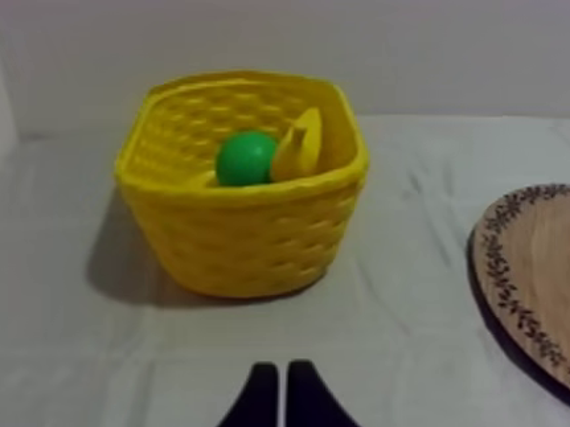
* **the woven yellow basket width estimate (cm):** 18
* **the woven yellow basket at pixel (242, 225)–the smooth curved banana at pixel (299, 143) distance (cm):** 13
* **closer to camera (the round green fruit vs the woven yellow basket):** woven yellow basket
